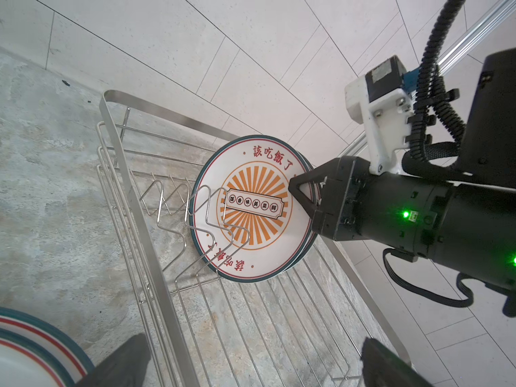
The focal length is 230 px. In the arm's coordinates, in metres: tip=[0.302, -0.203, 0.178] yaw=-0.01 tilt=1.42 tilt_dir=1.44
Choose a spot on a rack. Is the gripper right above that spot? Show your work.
Rack: pixel (260, 343)
Going straight down, the gripper lands: below the image
Gap right in the image: about 0.140 m
Gap up in the image: about 0.103 m
Image right, in the arm's axes = (cos(yaw), sin(yaw)) = (cos(-0.01), sin(-0.01)) = (1.000, -0.010)
Image up, in the arm's axes = (-sin(yaw), cos(yaw)) = (0.010, 1.000)
Move = gap right * image right + gap up * image up = 0.140 * (1.000, -0.010) + 0.103 * (0.010, 1.000) = (0.141, 0.102) m
New position = tip + move = (0.302, -0.203) + (0.141, 0.102) = (0.443, -0.101) m
Length of the move = sqrt(0.141^2 + 0.102^2) = 0.174 m
Lined up (within 0.02 m)? 0.174 >= 0.02, so no
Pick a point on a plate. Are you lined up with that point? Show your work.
Plate: pixel (253, 165)
Going straight down, the gripper lands: below the image
Gap right in the image: about 0.027 m
Gap up in the image: about 0.248 m
Image right, in the arm's axes = (cos(yaw), sin(yaw)) = (cos(-0.01), sin(-0.01)) = (1.000, -0.010)
Image up, in the arm's axes = (-sin(yaw), cos(yaw)) = (0.010, 1.000)
Move = gap right * image right + gap up * image up = 0.027 * (1.000, -0.010) + 0.248 * (0.010, 1.000) = (0.029, 0.248) m
New position = tip + move = (0.302, -0.203) + (0.029, 0.248) = (0.331, 0.045) m
Length of the move = sqrt(0.029^2 + 0.248^2) = 0.250 m
Lined up (within 0.02 m)? 0.250 >= 0.02, so no
